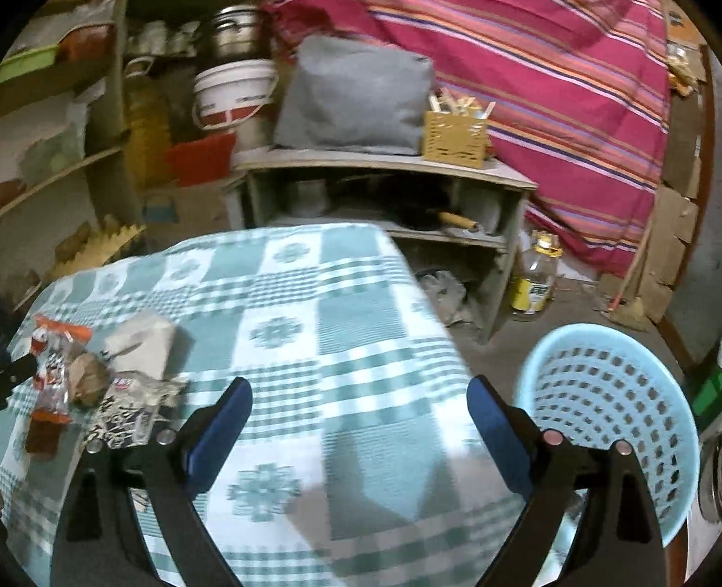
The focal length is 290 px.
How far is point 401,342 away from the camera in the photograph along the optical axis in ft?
0.816

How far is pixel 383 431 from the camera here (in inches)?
7.15

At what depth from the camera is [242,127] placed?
764 millimetres

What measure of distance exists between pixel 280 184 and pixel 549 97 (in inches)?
39.87

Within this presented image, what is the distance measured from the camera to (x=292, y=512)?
0.132m

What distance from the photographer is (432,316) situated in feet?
0.920

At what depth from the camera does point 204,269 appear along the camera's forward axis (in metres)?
0.355

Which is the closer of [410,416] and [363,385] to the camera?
[410,416]

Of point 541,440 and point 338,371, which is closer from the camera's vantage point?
point 541,440

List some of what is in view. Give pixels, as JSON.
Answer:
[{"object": "light blue basket", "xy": [609, 410]}]

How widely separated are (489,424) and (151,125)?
3.561 feet

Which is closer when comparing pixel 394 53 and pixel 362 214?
pixel 394 53

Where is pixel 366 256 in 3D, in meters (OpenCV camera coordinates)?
(0.007, -0.048, 0.368)

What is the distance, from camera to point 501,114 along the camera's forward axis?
0.766 meters

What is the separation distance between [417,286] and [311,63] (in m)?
0.714

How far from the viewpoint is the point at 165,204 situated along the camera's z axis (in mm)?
637

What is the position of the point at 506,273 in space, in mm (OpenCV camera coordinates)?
(419, -59, 749)

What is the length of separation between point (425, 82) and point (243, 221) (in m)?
0.611
